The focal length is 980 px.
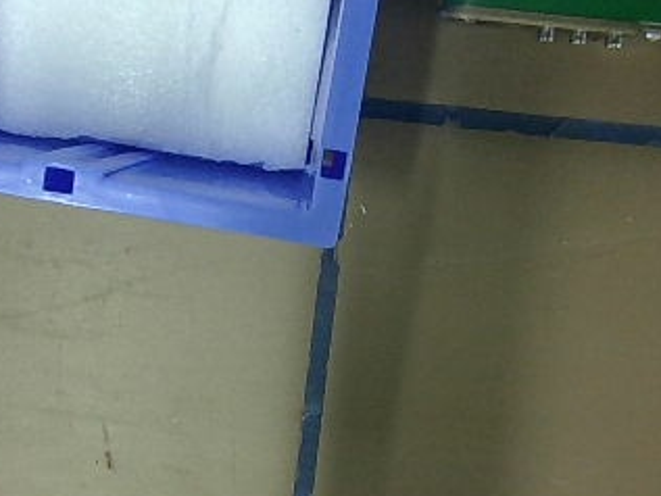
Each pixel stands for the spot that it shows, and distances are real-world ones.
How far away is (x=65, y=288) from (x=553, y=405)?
0.256 metres

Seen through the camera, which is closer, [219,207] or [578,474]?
[219,207]

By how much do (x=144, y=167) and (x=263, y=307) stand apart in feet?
0.384

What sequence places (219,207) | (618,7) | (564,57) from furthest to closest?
(564,57) → (618,7) → (219,207)

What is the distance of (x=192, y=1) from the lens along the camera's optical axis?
431 millimetres

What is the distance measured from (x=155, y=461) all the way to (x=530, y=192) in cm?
23.5

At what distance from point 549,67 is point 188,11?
0.173 meters

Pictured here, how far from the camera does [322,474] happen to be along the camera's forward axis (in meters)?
0.507

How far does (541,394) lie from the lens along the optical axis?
19.89 inches

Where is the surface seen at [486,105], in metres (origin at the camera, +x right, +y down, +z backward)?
(0.075, -0.069, -0.475)

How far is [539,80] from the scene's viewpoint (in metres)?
0.474

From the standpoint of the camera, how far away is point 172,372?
1.618 ft

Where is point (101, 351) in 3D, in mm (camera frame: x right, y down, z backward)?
(-116, 52, -490)

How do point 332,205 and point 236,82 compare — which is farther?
point 236,82

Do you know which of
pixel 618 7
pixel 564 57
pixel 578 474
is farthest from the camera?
pixel 578 474

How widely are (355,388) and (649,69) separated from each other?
0.696 ft

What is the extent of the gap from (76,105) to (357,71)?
15.1cm

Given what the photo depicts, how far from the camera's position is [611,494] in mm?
519

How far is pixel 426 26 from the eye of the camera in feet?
1.530

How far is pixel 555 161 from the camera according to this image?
482 mm

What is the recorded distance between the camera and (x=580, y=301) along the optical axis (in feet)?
1.630

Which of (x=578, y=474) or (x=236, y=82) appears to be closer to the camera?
(x=236, y=82)

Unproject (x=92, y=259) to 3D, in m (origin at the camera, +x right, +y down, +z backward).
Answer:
(-0.118, 0.006, -0.481)
